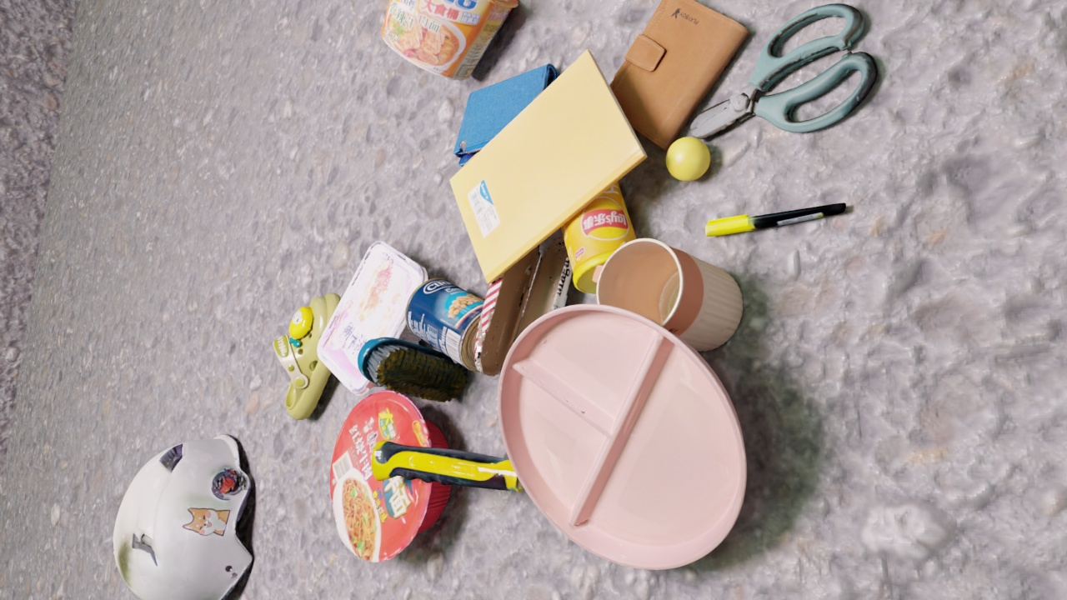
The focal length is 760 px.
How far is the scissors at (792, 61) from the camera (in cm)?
67.6
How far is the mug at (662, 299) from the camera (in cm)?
66.2
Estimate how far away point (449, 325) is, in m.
0.82
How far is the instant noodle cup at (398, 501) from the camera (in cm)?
89.6
